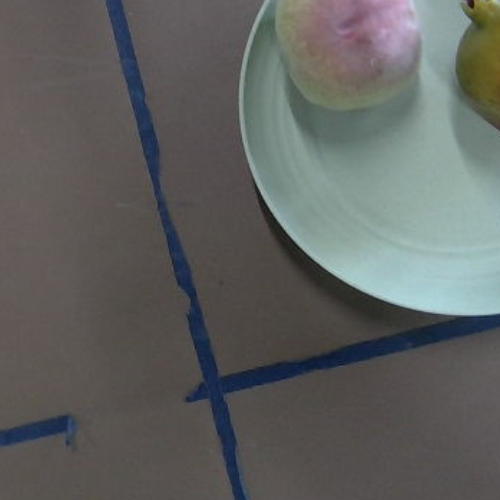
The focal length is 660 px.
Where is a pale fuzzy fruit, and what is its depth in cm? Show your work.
Location: (347, 23)
Edge pixels: (281, 48), (416, 14)
Size in pixels = √((416 − 281)² + (48 − 14)²) = 139 px
Physical size ≈ 6.6 cm
Distance = focal length × physical size ÷ size in pixels = 660 × 6.6 ÷ 139 = 31.3 cm
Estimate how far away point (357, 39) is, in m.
0.311
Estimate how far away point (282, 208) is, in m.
0.359
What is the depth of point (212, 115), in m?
0.397
